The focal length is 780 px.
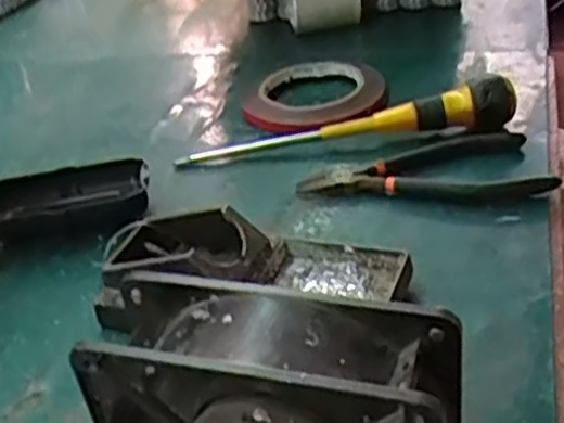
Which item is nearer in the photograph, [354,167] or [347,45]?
[354,167]

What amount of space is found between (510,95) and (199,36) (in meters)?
0.58

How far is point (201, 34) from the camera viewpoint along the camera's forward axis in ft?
3.36

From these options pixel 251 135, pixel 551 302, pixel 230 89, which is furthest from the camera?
pixel 230 89

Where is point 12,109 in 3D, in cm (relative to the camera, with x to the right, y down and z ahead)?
(-24.0, -9.1, 70.0)

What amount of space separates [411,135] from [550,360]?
0.22m

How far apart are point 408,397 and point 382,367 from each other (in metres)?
0.03

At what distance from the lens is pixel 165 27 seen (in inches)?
38.75

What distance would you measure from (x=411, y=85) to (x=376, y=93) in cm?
6.4

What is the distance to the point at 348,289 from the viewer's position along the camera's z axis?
1.386 feet

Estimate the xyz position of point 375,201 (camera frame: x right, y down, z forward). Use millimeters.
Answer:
(61, -7, 503)

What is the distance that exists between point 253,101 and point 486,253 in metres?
0.25

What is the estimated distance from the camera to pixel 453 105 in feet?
1.76

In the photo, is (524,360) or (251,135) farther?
(251,135)

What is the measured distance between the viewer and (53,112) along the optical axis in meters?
0.68

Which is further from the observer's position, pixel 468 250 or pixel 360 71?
pixel 360 71

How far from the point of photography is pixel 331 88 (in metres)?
0.64

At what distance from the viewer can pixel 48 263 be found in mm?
498

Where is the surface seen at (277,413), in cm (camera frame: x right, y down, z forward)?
(-0.2, 6.5, 25.2)

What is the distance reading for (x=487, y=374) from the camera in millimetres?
370

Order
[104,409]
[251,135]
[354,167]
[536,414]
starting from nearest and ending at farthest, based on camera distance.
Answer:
1. [104,409]
2. [536,414]
3. [354,167]
4. [251,135]

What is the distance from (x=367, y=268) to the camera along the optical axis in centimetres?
43.7

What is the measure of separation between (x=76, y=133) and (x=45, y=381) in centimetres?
28.8
